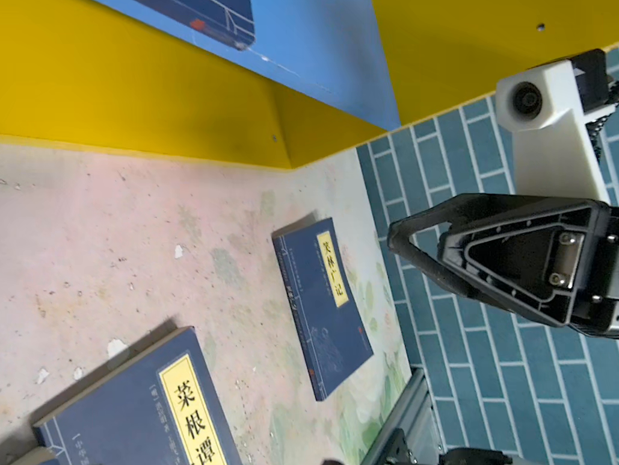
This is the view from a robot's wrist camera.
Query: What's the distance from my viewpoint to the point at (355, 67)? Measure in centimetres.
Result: 37.6cm
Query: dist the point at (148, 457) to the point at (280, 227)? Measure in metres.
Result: 0.291m
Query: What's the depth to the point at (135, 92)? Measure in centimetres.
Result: 30.7cm
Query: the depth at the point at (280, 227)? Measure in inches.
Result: 19.3in
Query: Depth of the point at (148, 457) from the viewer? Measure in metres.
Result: 0.246m
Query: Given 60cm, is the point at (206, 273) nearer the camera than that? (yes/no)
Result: Yes
